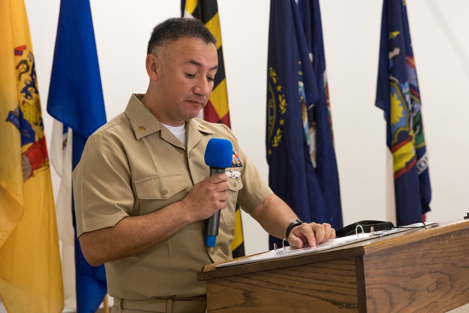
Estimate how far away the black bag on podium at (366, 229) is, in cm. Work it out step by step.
Edges: (335, 231), (392, 222)
Physical span ~ 17.9 cm
Span in the image = sqrt((392 - 335)**2 + (231 - 222)**2) = 58 px
Focal length ~ 480 px
Depth = focal length * physical span / span in the image = 480 * 17.9 / 58 = 148.1 cm
